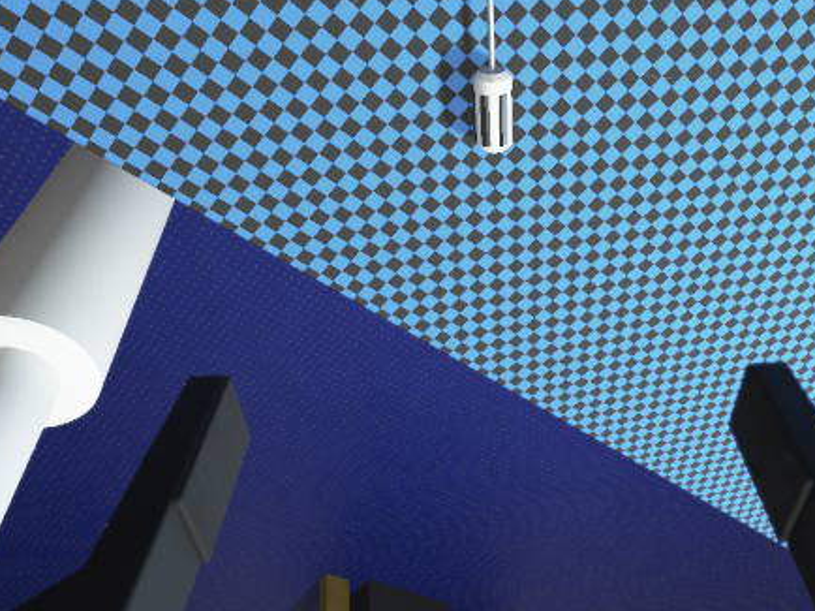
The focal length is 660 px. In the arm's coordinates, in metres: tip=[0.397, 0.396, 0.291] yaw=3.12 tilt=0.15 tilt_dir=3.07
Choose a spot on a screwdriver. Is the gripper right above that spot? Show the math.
Screwdriver: at (492, 79)
Spot straight below the gripper: (389, 11)
Offset right in the image ≈ 0.049 m
Offset up in the image ≈ -0.030 m
Image right, in the arm's axes = (cos(yaw), sin(yaw)) = (cos(3.12), sin(3.12)) = (-1.000, 0.022)
Image up, in the arm's axes = (-sin(yaw), cos(yaw)) = (-0.022, -1.000)
Move = offset right * image right + offset up * image up = 0.049 * (-1.000, 0.022) + (-0.030) * (-0.022, -1.000) = (-0.048, 0.031) m
Goal = tip + move = (0.397, 0.396) + (-0.048, 0.031) = (0.349, 0.427) m
Distance to move = sqrt((-0.048)^2 + 0.031^2) = 0.057 m
Lined up (within 0.02 m)? 0.057 >= 0.02, so no
